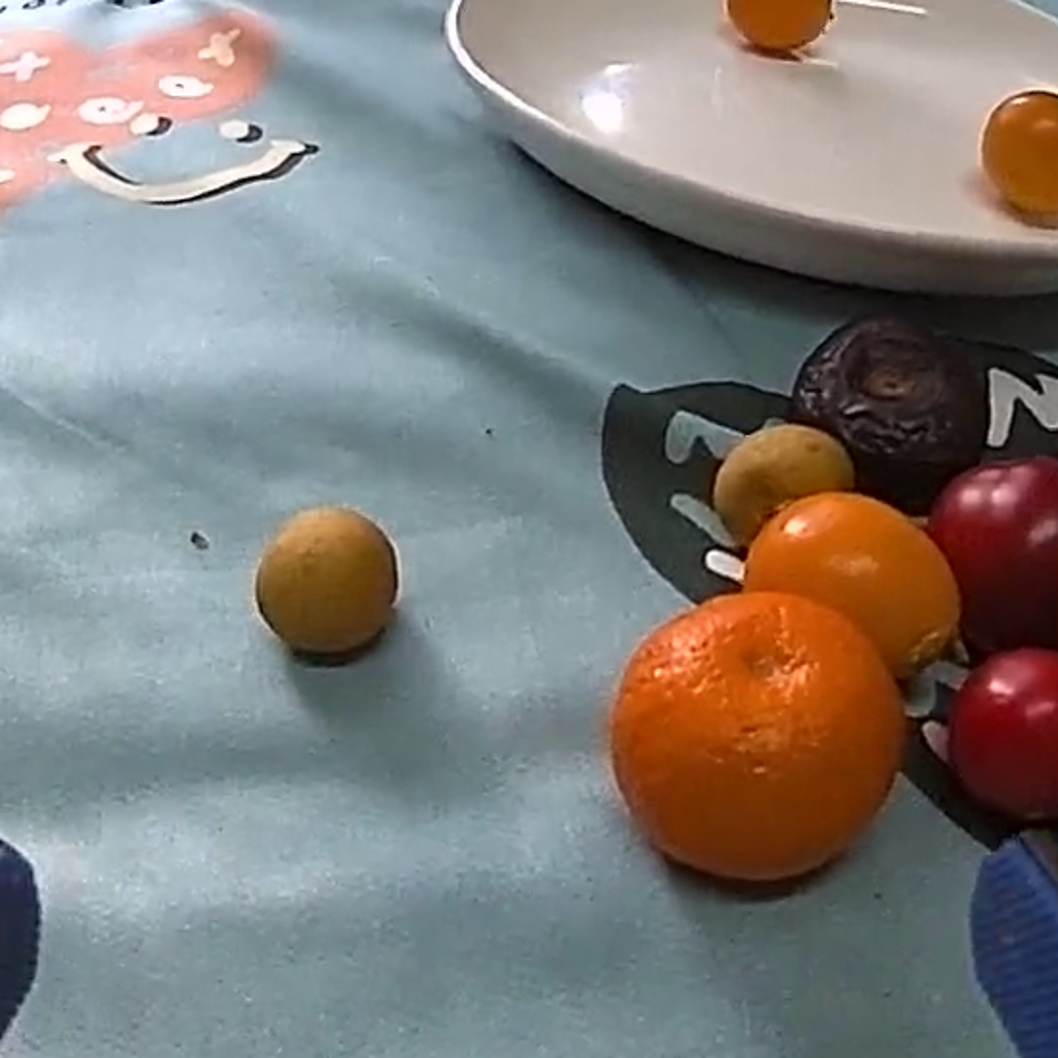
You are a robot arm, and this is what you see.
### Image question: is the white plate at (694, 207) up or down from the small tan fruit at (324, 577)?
up

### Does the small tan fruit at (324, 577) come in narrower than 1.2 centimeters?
nope

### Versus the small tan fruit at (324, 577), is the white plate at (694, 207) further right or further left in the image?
right

